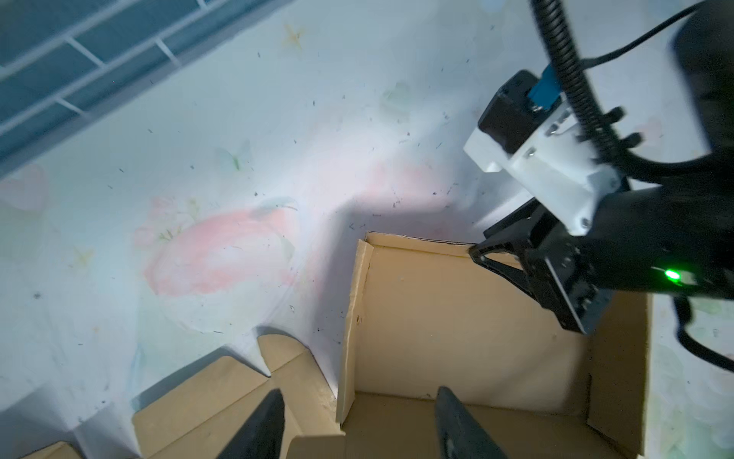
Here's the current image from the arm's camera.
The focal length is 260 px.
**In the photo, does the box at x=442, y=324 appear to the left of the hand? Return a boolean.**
False

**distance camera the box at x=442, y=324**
28.7 centimetres.

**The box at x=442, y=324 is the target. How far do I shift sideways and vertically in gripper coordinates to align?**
Right: 9.8 centimetres, down: 10.9 centimetres.

